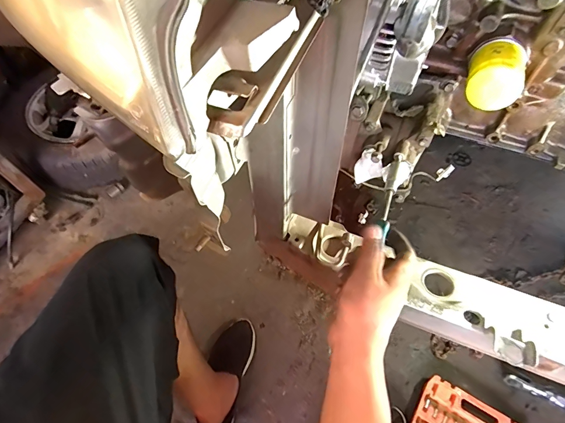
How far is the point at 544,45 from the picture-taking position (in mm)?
452

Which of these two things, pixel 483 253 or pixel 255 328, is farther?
pixel 483 253

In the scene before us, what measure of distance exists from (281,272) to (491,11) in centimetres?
80.0

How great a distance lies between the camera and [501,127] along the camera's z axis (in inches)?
22.42

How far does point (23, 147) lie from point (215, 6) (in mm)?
1219

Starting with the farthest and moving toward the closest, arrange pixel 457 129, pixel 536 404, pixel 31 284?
1. pixel 31 284
2. pixel 536 404
3. pixel 457 129

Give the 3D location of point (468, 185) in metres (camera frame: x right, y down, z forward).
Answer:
(0.653, -0.091, 1.226)

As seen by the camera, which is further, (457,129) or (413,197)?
(413,197)

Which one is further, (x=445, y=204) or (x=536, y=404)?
(x=445, y=204)

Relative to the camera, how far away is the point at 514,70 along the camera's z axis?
435 mm

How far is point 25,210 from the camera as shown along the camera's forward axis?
1084mm

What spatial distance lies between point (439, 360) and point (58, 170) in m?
1.216

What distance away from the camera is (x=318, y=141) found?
1.333 feet

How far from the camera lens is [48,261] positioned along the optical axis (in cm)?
108.5

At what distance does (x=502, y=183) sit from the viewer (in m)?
1.230

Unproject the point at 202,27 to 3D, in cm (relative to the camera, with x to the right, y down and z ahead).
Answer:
(-4.9, -11.3, 21.4)

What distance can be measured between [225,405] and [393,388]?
415 millimetres

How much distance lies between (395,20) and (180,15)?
0.867ft

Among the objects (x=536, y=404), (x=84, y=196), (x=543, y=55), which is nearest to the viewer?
(x=543, y=55)

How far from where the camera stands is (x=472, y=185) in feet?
4.040

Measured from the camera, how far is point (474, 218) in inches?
44.86

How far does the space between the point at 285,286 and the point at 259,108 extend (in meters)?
0.856

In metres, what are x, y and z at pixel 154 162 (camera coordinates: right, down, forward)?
(-0.142, -0.054, 0.388)
